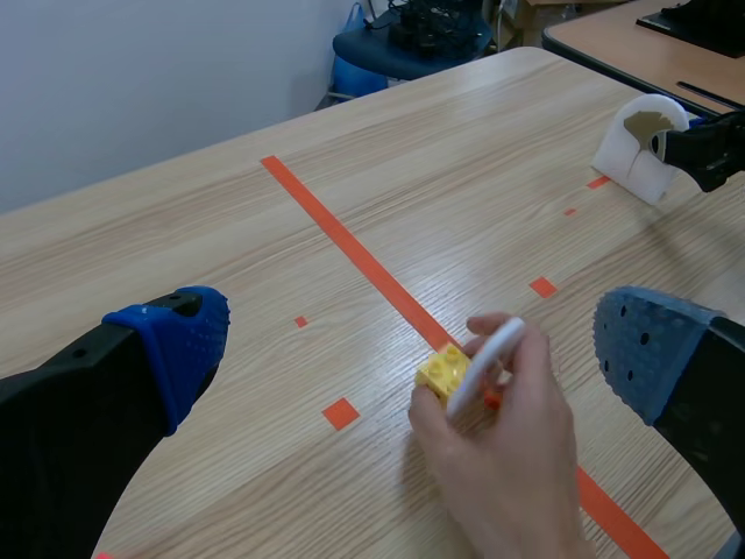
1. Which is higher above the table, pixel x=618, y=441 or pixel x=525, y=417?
Pixel x=525, y=417.
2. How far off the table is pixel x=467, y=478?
67 millimeters.
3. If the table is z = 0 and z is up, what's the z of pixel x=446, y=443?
66 millimeters.
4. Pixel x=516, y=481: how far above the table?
78 millimeters.
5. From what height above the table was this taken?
307 millimeters.
